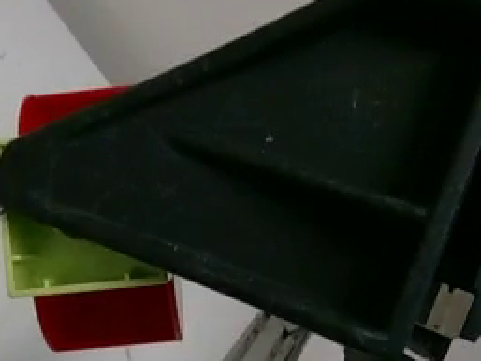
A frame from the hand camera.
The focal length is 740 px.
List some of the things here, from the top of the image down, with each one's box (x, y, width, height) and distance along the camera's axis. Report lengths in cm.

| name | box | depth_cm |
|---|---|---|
| red toy block | [19, 88, 164, 264] | 16.8 |
| light green toy block | [2, 213, 168, 84] | 14.8 |

